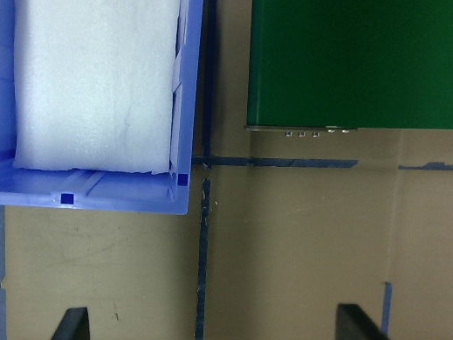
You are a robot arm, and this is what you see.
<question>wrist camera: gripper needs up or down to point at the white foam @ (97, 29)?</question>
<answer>It's up.</answer>
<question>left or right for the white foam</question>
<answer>The answer is left.</answer>
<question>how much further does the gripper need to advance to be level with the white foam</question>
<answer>28.4cm forward.</answer>
